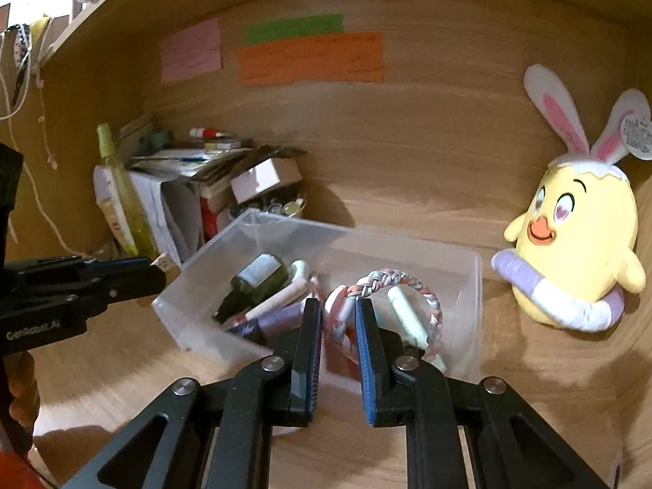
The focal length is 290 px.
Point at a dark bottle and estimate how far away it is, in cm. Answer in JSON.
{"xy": [266, 274], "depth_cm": 28.9}
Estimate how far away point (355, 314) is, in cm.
11.4
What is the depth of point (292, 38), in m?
0.307
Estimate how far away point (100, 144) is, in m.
0.274
